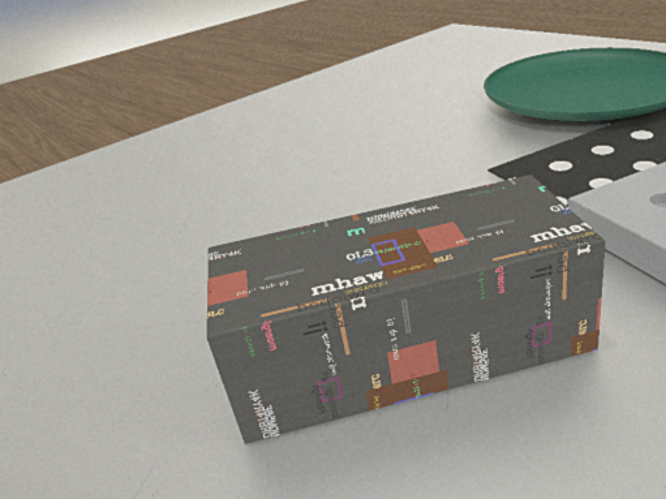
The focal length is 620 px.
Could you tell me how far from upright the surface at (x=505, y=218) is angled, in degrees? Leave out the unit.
90
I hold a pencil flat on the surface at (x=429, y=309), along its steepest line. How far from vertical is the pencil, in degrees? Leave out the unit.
0
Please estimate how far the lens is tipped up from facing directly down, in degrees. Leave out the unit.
60
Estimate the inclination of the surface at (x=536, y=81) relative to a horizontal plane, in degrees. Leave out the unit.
1
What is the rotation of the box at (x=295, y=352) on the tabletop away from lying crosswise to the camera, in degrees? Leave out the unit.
9
